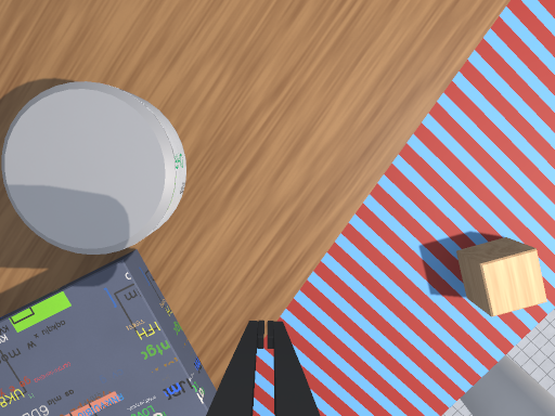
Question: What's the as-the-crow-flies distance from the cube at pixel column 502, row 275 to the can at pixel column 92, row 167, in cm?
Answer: 21.3

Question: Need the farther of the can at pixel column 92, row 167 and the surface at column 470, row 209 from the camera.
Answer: surface at column 470, row 209

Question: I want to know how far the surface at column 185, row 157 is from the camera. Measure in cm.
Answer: 23.7

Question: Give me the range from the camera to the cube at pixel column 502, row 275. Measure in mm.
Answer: 218

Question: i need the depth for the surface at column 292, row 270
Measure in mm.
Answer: 247

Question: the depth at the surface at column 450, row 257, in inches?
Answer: 9.7

